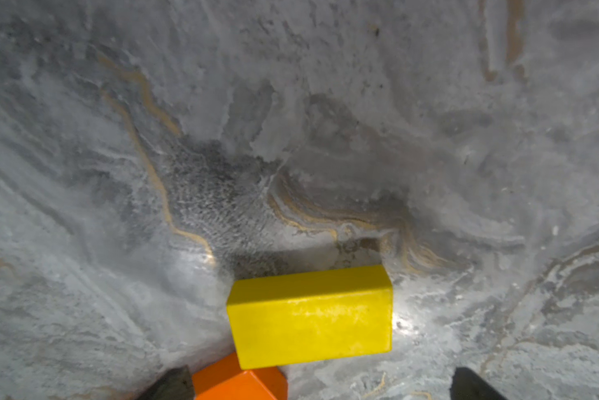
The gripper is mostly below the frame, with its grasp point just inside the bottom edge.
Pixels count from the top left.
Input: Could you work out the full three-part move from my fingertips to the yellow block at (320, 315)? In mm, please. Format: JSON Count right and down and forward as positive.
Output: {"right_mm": 0, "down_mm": -17, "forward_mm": 14}
